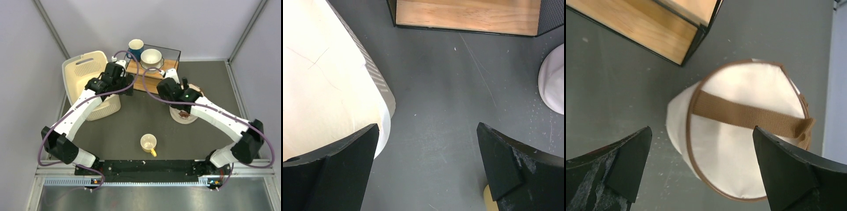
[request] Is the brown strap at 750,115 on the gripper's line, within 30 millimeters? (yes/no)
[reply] No
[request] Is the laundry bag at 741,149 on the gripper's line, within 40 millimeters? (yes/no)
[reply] No
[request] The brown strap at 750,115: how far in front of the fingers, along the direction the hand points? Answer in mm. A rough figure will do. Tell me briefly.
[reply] Around 37 millimeters to go.
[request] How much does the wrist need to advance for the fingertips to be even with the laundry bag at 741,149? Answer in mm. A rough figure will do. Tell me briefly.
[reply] About 7 millimeters, forward only.
